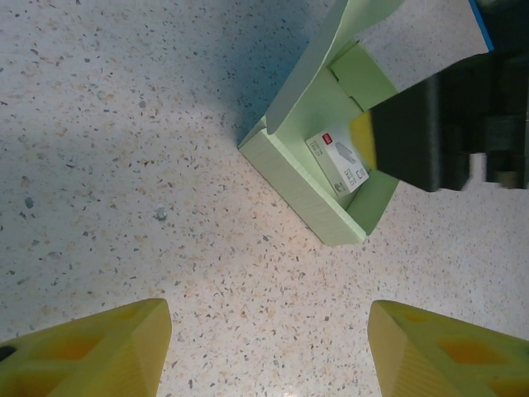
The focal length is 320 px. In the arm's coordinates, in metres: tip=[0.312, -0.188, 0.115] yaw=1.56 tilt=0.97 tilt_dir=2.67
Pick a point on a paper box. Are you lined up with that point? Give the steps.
Paper box: at (317, 198)
Where the gripper would land, going straight down: (165, 317)
Gap right in the image: about 0.079 m
Gap up in the image: about 0.073 m
Image right, in the arm's axes = (cos(yaw), sin(yaw)) = (cos(1.56), sin(1.56)) = (0.011, 1.000)
Image up, in the arm's axes = (-sin(yaw), cos(yaw)) = (-1.000, 0.011)
Move = gap right * image right + gap up * image up = 0.079 * (0.011, 1.000) + 0.073 * (-1.000, 0.011) = (-0.072, 0.080) m
New position = tip + move = (0.312, -0.188) + (-0.072, 0.080) = (0.240, -0.108) m
Length of the move = sqrt((-0.072)^2 + 0.080^2) = 0.108 m
Lined up (within 0.02 m)? 0.108 >= 0.02, so no
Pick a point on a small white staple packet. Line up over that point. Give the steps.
Small white staple packet: at (337, 160)
Where the gripper would land, going straight down: (165, 317)
Gap right in the image: about 0.118 m
Gap up in the image: about 0.118 m
Image right, in the arm's axes = (cos(yaw), sin(yaw)) = (cos(1.56), sin(1.56)) = (0.011, 1.000)
Image up, in the arm's axes = (-sin(yaw), cos(yaw)) = (-1.000, 0.011)
Move = gap right * image right + gap up * image up = 0.118 * (0.011, 1.000) + 0.118 * (-1.000, 0.011) = (-0.117, 0.119) m
New position = tip + move = (0.312, -0.188) + (-0.117, 0.119) = (0.195, -0.069) m
Length of the move = sqrt((-0.117)^2 + 0.119^2) = 0.167 m
Lined up before the move (within 0.02 m)? 0.167 >= 0.02, so no
